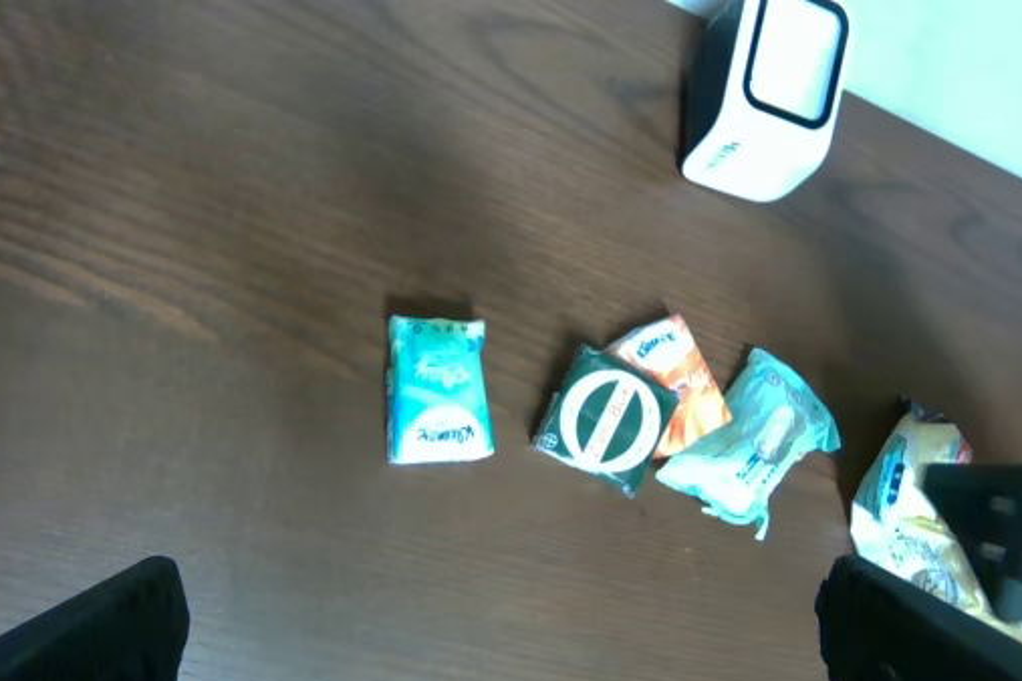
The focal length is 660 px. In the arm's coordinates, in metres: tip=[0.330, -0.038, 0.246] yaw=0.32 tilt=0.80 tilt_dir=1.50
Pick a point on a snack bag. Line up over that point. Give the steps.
Snack bag: pixel (660, 349)
Going straight down, the gripper lands at: (305, 557)
Error right in the image ≈ 0.190 m
Error up in the image ≈ 0.120 m
Image right, in the arm's axes = (cos(yaw), sin(yaw)) = (cos(0.32), sin(0.32)) = (0.949, 0.315)
Image up, in the arm's axes = (-sin(yaw), cos(yaw)) = (-0.315, 0.949)
Move = error right × image right + error up × image up = 0.190 × (0.949, 0.315) + 0.120 × (-0.315, 0.949) = (0.143, 0.174) m
Target = tip + move = (0.330, -0.038) + (0.143, 0.174) = (0.473, 0.136) m
Distance to move = √(0.143² + 0.174²) = 0.225 m
Already lined up (within 0.02 m)? 0.225 ≥ 0.02, so no
